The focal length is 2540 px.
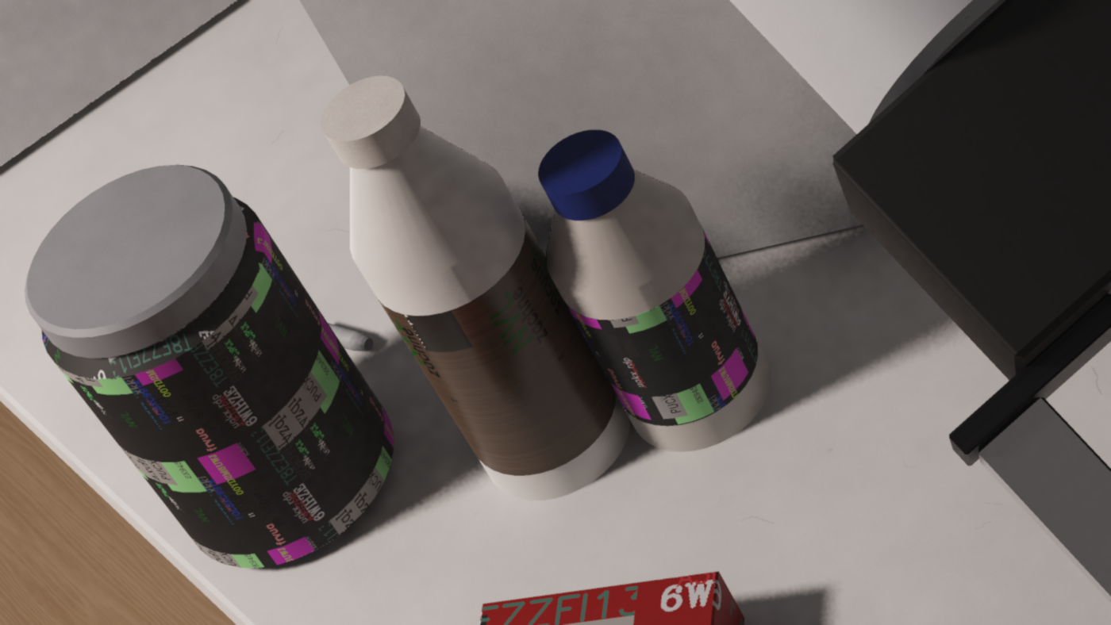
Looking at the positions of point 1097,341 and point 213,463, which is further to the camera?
point 213,463

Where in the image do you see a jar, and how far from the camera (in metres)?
[209,365], 0.876 metres

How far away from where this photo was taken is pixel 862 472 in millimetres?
877

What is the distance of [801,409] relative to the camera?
0.907m

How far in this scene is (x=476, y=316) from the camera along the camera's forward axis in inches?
33.74

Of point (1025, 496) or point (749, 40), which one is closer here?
point (1025, 496)

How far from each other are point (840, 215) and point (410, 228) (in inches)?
7.59

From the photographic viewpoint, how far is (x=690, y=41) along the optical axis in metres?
0.894

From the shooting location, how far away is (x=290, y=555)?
942 mm

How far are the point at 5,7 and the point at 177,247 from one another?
324 millimetres

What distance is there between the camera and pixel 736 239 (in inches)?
37.94

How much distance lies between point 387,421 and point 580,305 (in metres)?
0.131

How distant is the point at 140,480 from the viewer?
1015mm

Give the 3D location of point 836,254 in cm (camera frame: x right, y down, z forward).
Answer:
(10.6, -2.2, 95.3)

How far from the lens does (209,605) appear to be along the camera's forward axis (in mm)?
1843

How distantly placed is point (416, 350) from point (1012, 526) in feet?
0.694

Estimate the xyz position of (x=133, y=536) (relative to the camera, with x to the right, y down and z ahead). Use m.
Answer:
(-0.320, 0.170, 1.923)

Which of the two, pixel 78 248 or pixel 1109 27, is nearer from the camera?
pixel 1109 27
